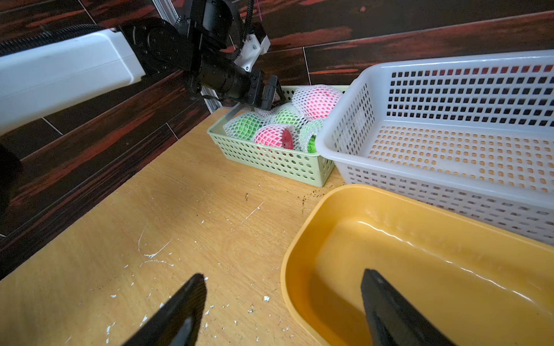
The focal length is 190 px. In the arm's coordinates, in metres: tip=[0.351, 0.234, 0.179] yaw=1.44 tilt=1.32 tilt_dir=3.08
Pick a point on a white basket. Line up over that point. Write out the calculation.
White basket: pixel (434, 192)
Spot straight below the gripper: (314, 334)
Gap right in the image ≈ 0.149 m
Gap up in the image ≈ 0.112 m
Image right, in the arm's axes = (cos(yaw), sin(yaw)) = (cos(1.44), sin(1.44)) = (0.130, 0.991)
Image up, in the arm's axes = (-sin(yaw), cos(yaw)) = (-0.991, 0.130)
Move = gap right * image right + gap up * image up = 0.149 * (0.130, 0.991) + 0.112 * (-0.991, 0.130) = (-0.092, 0.162) m
Goal = tip + move = (0.351, 0.234) + (-0.092, 0.162) = (0.259, 0.396) m
Distance to move = sqrt((-0.092)^2 + 0.162^2) = 0.186 m
Already lined up (within 0.02 m)? 0.186 >= 0.02, so no
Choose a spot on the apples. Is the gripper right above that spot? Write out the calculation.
Apples: pixel (318, 98)
Spot straight below the gripper: (314, 334)
Gap right in the image ≈ 0.054 m
Gap up in the image ≈ 0.343 m
Image right, in the arm's axes = (cos(yaw), sin(yaw)) = (cos(1.44), sin(1.44)) = (0.130, 0.991)
Image up, in the arm's axes = (-sin(yaw), cos(yaw)) = (-0.991, 0.130)
Move = gap right * image right + gap up * image up = 0.054 * (0.130, 0.991) + 0.343 * (-0.991, 0.130) = (-0.333, 0.098) m
Goal = tip + move = (0.351, 0.234) + (-0.333, 0.098) = (0.018, 0.332) m
Distance to move = sqrt((-0.333)^2 + 0.098^2) = 0.347 m
Lined up (within 0.02 m)? 0.347 >= 0.02, so no
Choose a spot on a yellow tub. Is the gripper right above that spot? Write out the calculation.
Yellow tub: pixel (434, 284)
Spot straight below the gripper: (314, 334)
Gap right in the image ≈ 0.128 m
Gap up in the image ≈ 0.047 m
Image right, in the arm's axes = (cos(yaw), sin(yaw)) = (cos(1.44), sin(1.44)) = (0.130, 0.991)
Image up, in the arm's axes = (-sin(yaw), cos(yaw)) = (-0.991, 0.130)
Move = gap right * image right + gap up * image up = 0.128 * (0.130, 0.991) + 0.047 * (-0.991, 0.130) = (-0.030, 0.133) m
Goal = tip + move = (0.351, 0.234) + (-0.030, 0.133) = (0.321, 0.367) m
Distance to move = sqrt((-0.030)^2 + 0.133^2) = 0.136 m
Lined up (within 0.02 m)? 0.136 >= 0.02, so no
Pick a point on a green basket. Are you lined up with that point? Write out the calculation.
Green basket: pixel (270, 161)
Spot straight below the gripper: (314, 334)
Gap right in the image ≈ -0.058 m
Gap up in the image ≈ 0.259 m
Image right, in the arm's axes = (cos(yaw), sin(yaw)) = (cos(1.44), sin(1.44)) = (0.130, 0.991)
Image up, in the arm's axes = (-sin(yaw), cos(yaw)) = (-0.991, 0.130)
Move = gap right * image right + gap up * image up = -0.058 * (0.130, 0.991) + 0.259 * (-0.991, 0.130) = (-0.264, -0.024) m
Goal = tip + move = (0.351, 0.234) + (-0.264, -0.024) = (0.087, 0.210) m
Distance to move = sqrt((-0.264)^2 + (-0.024)^2) = 0.265 m
Lined up (within 0.02 m)? 0.265 >= 0.02, so no
